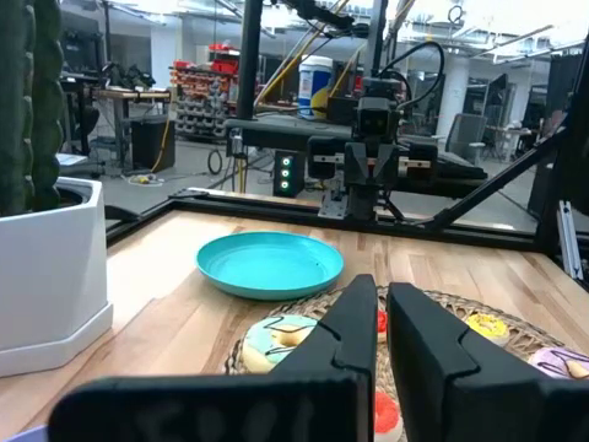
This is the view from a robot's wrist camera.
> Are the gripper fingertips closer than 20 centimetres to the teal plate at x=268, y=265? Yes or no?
No
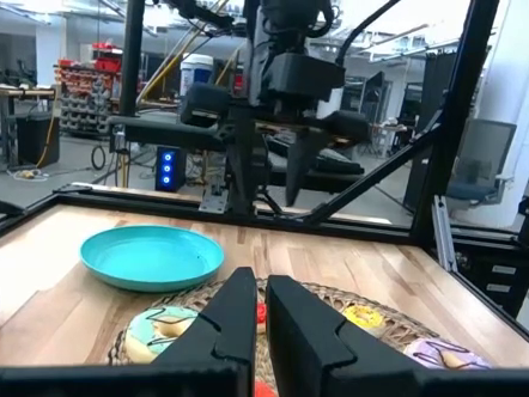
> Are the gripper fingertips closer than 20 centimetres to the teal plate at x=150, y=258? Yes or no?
No
